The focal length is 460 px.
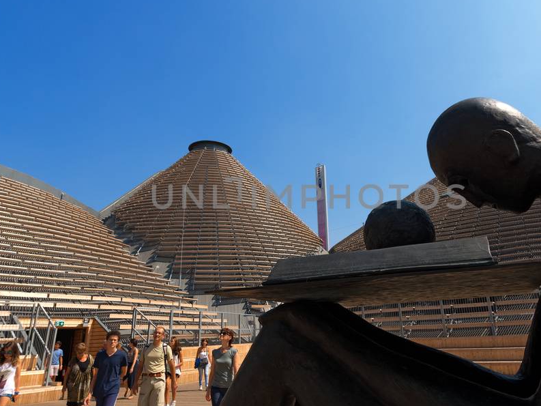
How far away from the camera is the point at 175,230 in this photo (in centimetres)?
3247

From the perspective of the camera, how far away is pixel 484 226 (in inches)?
891

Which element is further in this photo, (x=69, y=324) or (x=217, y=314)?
(x=217, y=314)

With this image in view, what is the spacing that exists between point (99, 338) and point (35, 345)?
97.0 inches

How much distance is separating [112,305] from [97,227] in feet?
44.1

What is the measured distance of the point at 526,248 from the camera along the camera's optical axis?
18.9 metres

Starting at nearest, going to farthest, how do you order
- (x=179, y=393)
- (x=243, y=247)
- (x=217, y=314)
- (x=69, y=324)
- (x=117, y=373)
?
(x=117, y=373) < (x=179, y=393) < (x=69, y=324) < (x=217, y=314) < (x=243, y=247)

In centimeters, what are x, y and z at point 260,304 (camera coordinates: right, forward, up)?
(-36, 2238, -488)

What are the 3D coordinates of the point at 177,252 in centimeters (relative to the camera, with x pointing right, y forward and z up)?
(-572, 2979, -310)

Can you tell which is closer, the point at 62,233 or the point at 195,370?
the point at 195,370

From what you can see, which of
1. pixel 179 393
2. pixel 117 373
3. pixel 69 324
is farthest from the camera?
pixel 69 324

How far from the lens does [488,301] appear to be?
41.7 feet

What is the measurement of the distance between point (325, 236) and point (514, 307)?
2309cm

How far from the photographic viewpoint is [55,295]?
1436 centimetres

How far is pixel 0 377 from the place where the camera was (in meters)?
5.53

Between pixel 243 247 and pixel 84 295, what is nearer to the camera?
pixel 84 295

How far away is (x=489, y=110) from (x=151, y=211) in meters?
36.5

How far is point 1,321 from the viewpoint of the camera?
38.0 ft

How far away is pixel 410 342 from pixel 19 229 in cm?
2168

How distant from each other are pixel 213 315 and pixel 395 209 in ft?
59.9

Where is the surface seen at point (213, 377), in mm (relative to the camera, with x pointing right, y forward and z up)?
(-653, 5593, -2070)

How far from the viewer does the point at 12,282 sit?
14.7 m

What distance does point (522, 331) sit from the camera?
10809 millimetres
